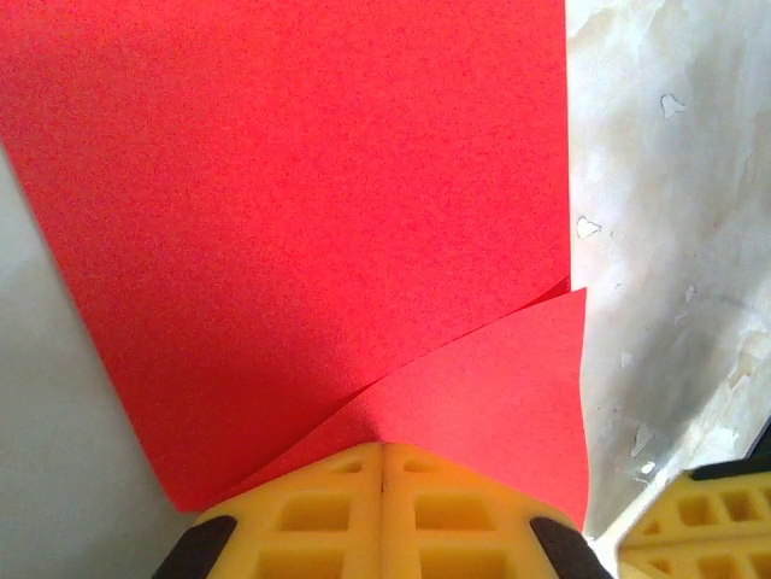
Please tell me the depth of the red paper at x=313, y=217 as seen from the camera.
around 8 cm
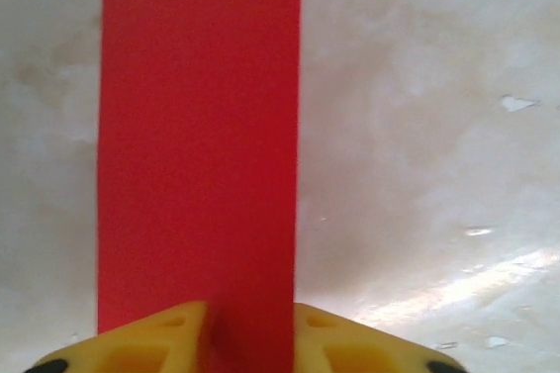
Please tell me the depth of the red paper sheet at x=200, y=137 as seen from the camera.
around 10 cm
